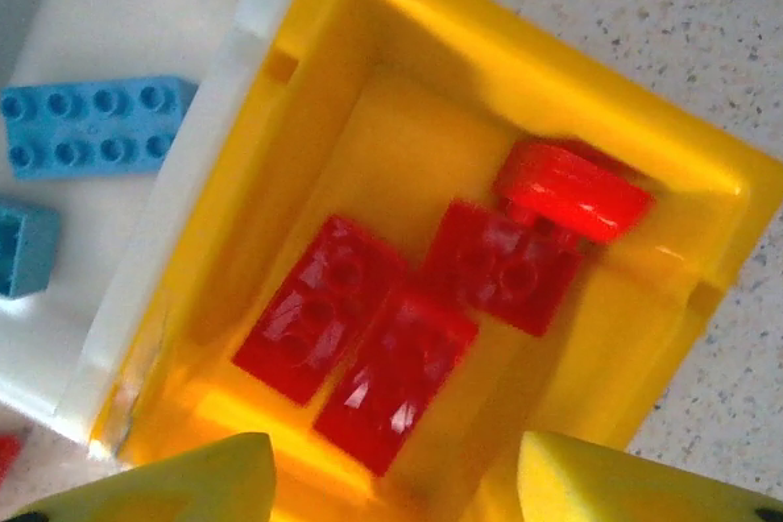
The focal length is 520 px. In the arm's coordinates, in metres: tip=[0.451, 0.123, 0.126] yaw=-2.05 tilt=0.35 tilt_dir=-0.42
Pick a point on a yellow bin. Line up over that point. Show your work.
Yellow bin: pixel (400, 83)
Going straight down, the gripper lands at: (399, 351)
Error right in the picture ≈ 0.001 m
Error up in the picture ≈ 0.089 m
Picture right, in the arm's axes = (cos(yaw), sin(yaw)) = (cos(-2.05), sin(-2.05)) = (-0.461, -0.887)
Picture up, in the arm's axes = (-sin(yaw), cos(yaw)) = (0.887, -0.461)
Move = error right * picture right + error up * picture up = 0.001 * (-0.461, -0.887) + 0.089 * (0.887, -0.461) = (0.078, -0.042) m
New position = tip + move = (0.451, 0.123) + (0.078, -0.042) = (0.529, 0.081) m
Distance to move = sqrt(0.078^2 + (-0.042)^2) = 0.089 m
Lined up to begin with (within 0.02 m)? 0.089 >= 0.02, so no
